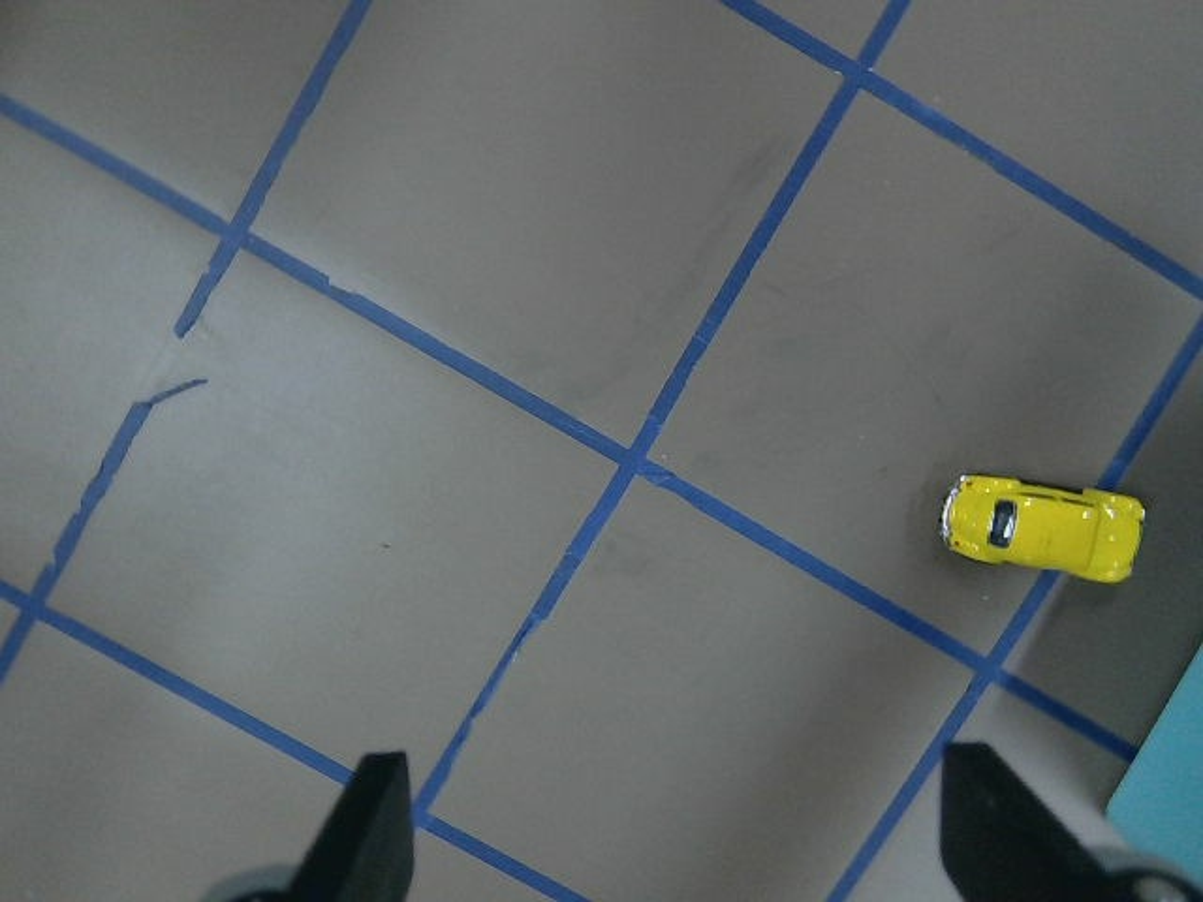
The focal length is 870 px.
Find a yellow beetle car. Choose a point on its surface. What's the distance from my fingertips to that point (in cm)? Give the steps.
Where the fingertips would meet: at (671, 771), depth ≈ 16.0 cm
Yellow beetle car: at (1000, 517), depth ≈ 46.0 cm
Ahead = object depth - fingertip depth = 46.0 - 16.0 = 30.0 cm
Right of the fingertips ≈ 19.5 cm
Down from the fingertips ≈ -2.2 cm
Distance = √(ahead² + right² + down²) = √(30.0² + 19.5² + (-2.2)²) = 35.8 cm
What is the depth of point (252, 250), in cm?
46.9
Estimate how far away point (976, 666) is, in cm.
50.1
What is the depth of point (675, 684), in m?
0.498
